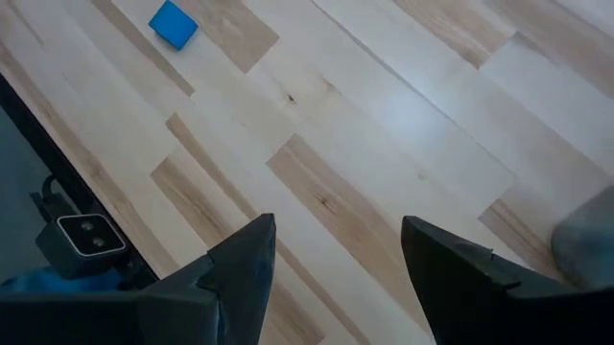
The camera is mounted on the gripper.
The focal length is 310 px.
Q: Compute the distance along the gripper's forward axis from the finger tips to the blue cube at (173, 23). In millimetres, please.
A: 220 millimetres
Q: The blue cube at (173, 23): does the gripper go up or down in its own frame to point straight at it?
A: up
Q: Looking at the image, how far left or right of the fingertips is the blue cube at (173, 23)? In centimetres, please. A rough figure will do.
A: 14 centimetres left
